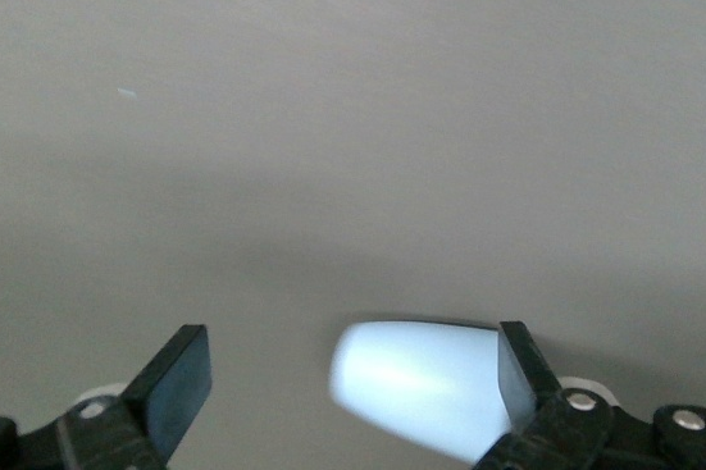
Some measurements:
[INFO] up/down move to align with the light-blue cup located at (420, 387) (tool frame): down: 77 millimeters
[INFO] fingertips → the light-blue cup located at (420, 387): 145 millimeters
